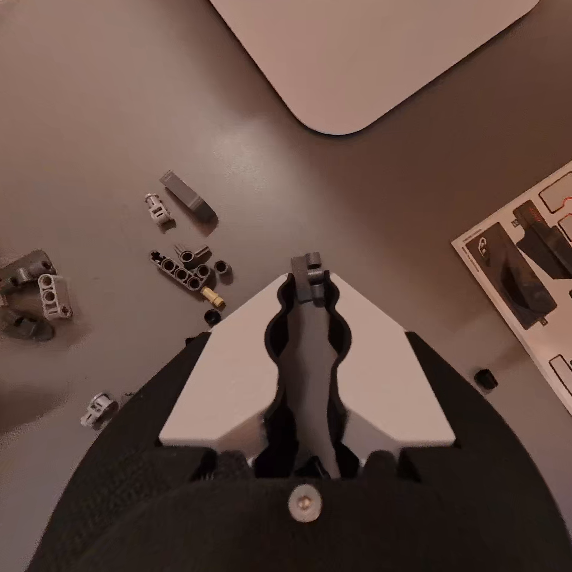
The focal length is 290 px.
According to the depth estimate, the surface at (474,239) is 15.1 centimeters from the camera.
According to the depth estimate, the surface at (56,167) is 17.1 centimeters from the camera.
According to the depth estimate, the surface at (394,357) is 8.1 centimeters from the camera.
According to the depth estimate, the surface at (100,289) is 16.3 centimeters from the camera.
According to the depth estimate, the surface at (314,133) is 16.4 centimeters from the camera.
